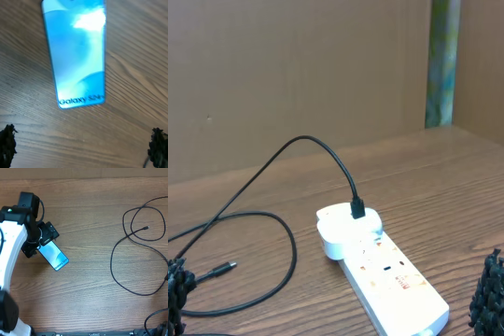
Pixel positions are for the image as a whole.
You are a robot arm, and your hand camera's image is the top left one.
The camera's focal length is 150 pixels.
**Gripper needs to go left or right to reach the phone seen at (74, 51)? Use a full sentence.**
To grasp the phone seen at (74, 51), the jaws have to slide left.

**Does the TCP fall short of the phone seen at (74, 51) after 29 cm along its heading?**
no

